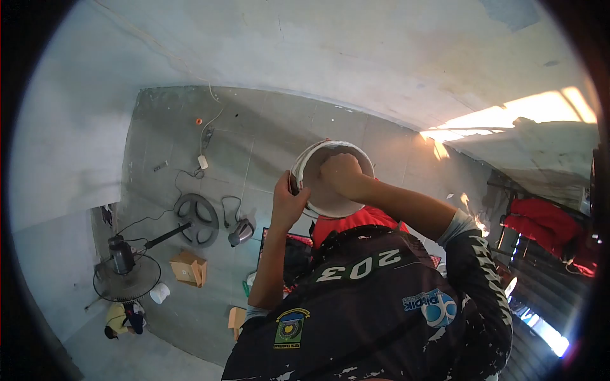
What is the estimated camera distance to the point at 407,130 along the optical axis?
1.38 metres

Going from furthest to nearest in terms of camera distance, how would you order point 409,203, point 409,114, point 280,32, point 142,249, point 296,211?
1. point 409,114
2. point 142,249
3. point 280,32
4. point 296,211
5. point 409,203

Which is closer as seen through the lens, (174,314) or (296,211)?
(296,211)

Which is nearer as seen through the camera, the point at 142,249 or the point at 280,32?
the point at 280,32

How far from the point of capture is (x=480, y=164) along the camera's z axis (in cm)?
136.2

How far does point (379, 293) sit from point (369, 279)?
4.2 centimetres

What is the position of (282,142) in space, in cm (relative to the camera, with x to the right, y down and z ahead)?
(-18.7, -36.3, 137.0)

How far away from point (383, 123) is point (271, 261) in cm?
134.3

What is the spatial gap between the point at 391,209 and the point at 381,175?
110.6 cm

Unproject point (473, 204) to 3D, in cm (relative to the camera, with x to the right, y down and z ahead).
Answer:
(164.6, 11.9, 141.3)

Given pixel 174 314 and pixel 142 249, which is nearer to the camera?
pixel 142 249

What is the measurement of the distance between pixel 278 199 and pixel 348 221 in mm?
270

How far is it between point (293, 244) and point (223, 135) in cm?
99.2

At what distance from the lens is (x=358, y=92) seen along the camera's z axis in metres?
1.03

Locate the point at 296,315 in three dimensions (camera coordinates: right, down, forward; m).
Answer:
(-0.015, 0.159, 0.215)

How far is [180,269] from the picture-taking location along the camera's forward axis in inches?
51.28

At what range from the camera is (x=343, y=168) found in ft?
1.29

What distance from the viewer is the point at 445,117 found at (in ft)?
3.08

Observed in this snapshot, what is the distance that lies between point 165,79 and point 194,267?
162.8cm

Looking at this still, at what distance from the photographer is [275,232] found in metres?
0.40

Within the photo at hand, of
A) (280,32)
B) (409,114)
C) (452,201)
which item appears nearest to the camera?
(280,32)

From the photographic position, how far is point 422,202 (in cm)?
30.7

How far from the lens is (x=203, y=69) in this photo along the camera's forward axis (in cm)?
95.8
